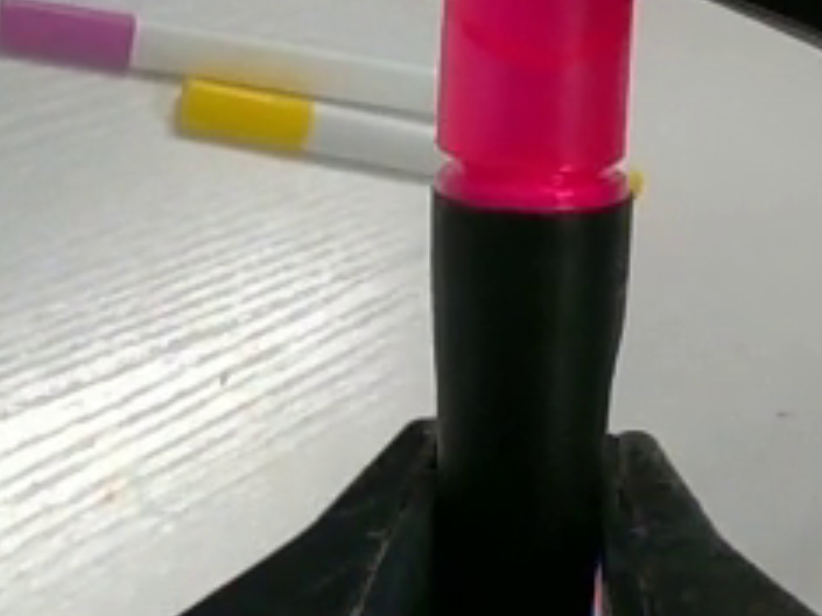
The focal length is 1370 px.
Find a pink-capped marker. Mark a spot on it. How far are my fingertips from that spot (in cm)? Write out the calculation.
Where the fingertips would meet: pixel (529, 452), depth: about 14.9 cm
Pink-capped marker: pixel (533, 5), depth: about 10.5 cm
Ahead = object depth - fingertip depth = 10.5 - 14.9 = -4.4 cm
Right of the fingertips: about 0.2 cm
Down from the fingertips: about -3.9 cm
Straight-line distance = sqrt(ahead^2 + right^2 + down^2) = sqrt((-4.4)^2 + 0.2^2 + (-3.9)^2) = 5.9 cm
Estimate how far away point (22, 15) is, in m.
0.314
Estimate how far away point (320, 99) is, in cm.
34.5
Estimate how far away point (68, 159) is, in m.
0.311
